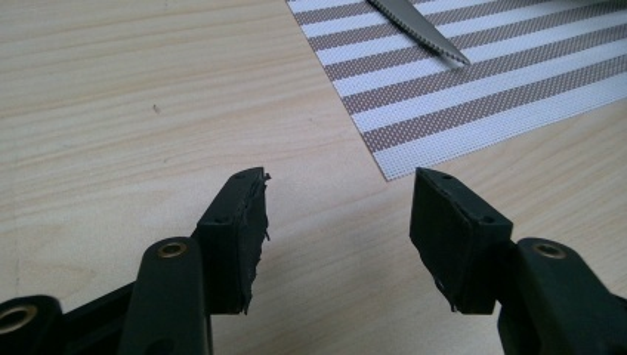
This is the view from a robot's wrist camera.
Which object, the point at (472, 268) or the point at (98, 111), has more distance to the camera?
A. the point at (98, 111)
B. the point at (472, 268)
A. the point at (98, 111)
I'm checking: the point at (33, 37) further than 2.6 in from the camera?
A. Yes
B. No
A. Yes
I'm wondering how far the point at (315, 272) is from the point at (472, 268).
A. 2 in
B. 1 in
A. 2 in
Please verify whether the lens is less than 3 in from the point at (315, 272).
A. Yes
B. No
B. No
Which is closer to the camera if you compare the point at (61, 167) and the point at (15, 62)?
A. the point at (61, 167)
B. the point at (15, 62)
A. the point at (61, 167)
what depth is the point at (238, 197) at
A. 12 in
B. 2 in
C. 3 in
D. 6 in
C. 3 in
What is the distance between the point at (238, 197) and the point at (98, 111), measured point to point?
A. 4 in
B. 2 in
A. 4 in
